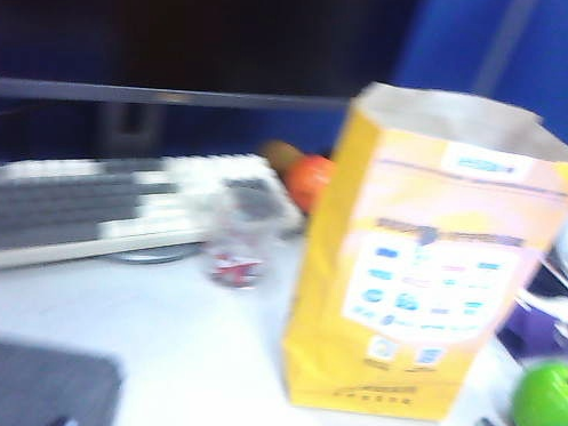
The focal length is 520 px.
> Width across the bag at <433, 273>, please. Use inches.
about 6.6 in
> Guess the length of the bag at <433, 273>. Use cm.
about 28.7 cm
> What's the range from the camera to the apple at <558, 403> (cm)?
about 46.9 cm
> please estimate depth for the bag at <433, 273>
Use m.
about 0.376 m
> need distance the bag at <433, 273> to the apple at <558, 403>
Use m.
about 0.205 m
